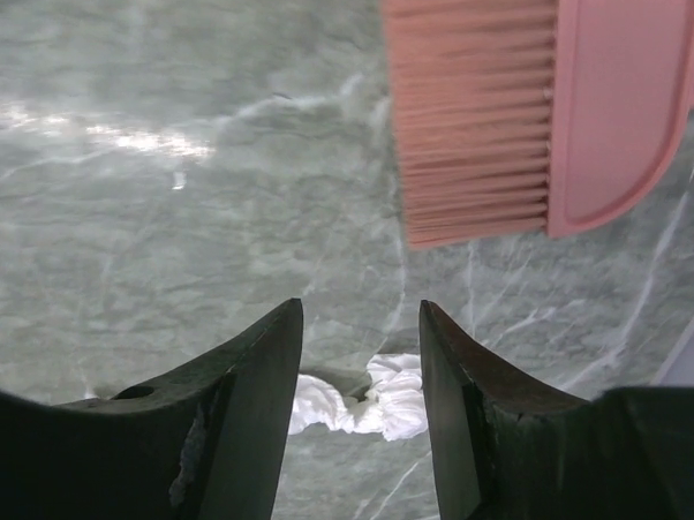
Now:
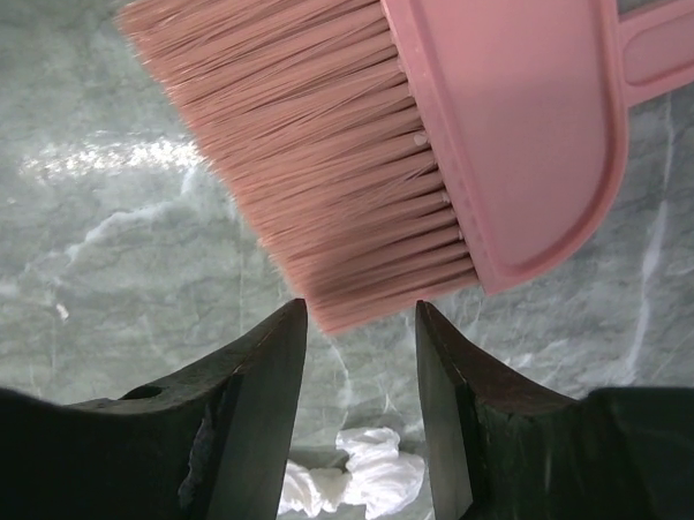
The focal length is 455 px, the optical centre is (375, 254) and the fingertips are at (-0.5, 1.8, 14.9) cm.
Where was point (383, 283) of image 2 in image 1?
[473, 208]
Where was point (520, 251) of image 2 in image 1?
[582, 206]
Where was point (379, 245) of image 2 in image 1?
[483, 173]
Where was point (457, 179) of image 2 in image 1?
[560, 132]
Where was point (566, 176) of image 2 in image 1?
[632, 150]
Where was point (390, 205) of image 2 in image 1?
[504, 141]
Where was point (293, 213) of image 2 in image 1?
[432, 128]
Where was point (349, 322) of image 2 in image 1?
[432, 238]
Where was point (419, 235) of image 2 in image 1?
[515, 173]
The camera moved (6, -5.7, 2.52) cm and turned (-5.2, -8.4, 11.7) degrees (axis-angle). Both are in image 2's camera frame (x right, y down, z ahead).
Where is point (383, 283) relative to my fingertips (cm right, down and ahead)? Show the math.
Same point in image 1: (473, 208)
Lens distortion: small
With the camera's turn undone = (473, 208) rotated by (5.2, 8.4, -11.7) degrees = (531, 136)
Disparity in x = 531 − 383 = 148 px
Pixels from centre = 531 − 375 = 156 px
Depth = (focal length × move right − pixels from centre × move ahead) ÷ disparity = (455 × 6 − 156 × 2.52) ÷ 148 = (2730 − 393.12) ÷ 148 = 2336.88 ÷ 148 = 15.8 cm
Right of the camera = (x − centre x) × depth ÷ focal length = (383 − 375) × 15.8 ÷ 455 = 0.3 cm
Down from the camera = (y − centre y) × depth ÷ focal length = (283 − 254) × 15.8 ÷ 455 = 1.0 cm
From the fingertips = (right, down, depth) − fingertips = (0.3, 1.0, 15.8) − (-0.5, 1.8, 14.9) = (0.8, -0.8, 0.9) cm
Between the fingers? maybe
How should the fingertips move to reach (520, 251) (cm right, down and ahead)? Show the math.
Same point in image 1: (582, 206)
Lens distortion: small
With the camera's turn undone = (582, 206) rotated by (5.2, 8.4, -11.7) degrees = (653, 105)
Disparity in y = 105 − 251 = -146 px
Pixels from centre = 105 − 254 = -149 px
Depth = (focal length × move down − pixels from centre × move ahead) ÷ disparity = (455 × (-5.7) − (-149) × 2.52) ÷ (-146) = (-2593.5 − (-375.48)) ÷ (-146) = -2218.02 ÷ (-146) = 15.2 cm
Right of the camera = (x − centre x) × depth ÷ focal length = (520 − 375) × 15.2 ÷ 455 = 4.8 cm
Down from the camera = (y − centre y) × depth ÷ focal length = (251 − 254) × 15.2 ÷ 455 = -0.1 cm
From the fingertips = (right, down, depth) − fingertips = (4.8, -0.1, 15.2) − (-0.5, 1.8, 14.9) = (5.3, -1.9, 0.3) cm
Between the fingers? no
